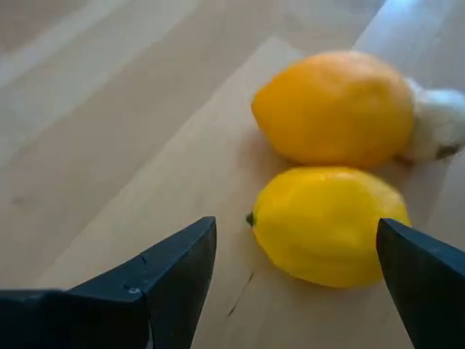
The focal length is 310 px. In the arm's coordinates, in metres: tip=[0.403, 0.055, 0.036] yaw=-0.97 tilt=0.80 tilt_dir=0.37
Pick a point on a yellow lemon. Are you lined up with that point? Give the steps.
Yellow lemon: at (328, 223)
Where the gripper would land, going straight down: (279, 239)
Error right in the picture ~ 0.016 m
Error up in the picture ~ 0.005 m
Picture right, in the arm's axes = (cos(yaw), sin(yaw)) = (cos(-0.97), sin(-0.97)) = (0.565, -0.825)
Picture up, in the arm's axes = (-sin(yaw), cos(yaw)) = (0.825, 0.565)
Move = error right * picture right + error up * picture up = 0.016 * (0.565, -0.825) + 0.005 * (0.825, 0.565) = (0.013, -0.010) m
Target = tip + move = (0.403, 0.055) + (0.013, -0.010) = (0.416, 0.045) m
Distance to move = sqrt(0.013**2 + (-0.010)**2) = 0.016 m
Lined up (within 0.02 m)? 0.016 < 0.02, so yes
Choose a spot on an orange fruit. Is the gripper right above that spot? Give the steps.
Orange fruit: at (335, 107)
Where the gripper would land, going straight down: (279, 239)
Error right in the picture ~ 0.020 m
Error up in the picture ~ 0.052 m
Picture right, in the arm's axes = (cos(yaw), sin(yaw)) = (cos(-0.97), sin(-0.97)) = (0.565, -0.825)
Picture up, in the arm's axes = (-sin(yaw), cos(yaw)) = (0.825, 0.565)
Move = error right * picture right + error up * picture up = 0.020 * (0.565, -0.825) + 0.052 * (0.825, 0.565) = (0.054, 0.013) m
Target = tip + move = (0.403, 0.055) + (0.054, 0.013) = (0.457, 0.068) m
Distance to move = sqrt(0.054**2 + 0.013**2) = 0.056 m
Lined up (within 0.02 m)? 0.056 >= 0.02, so no
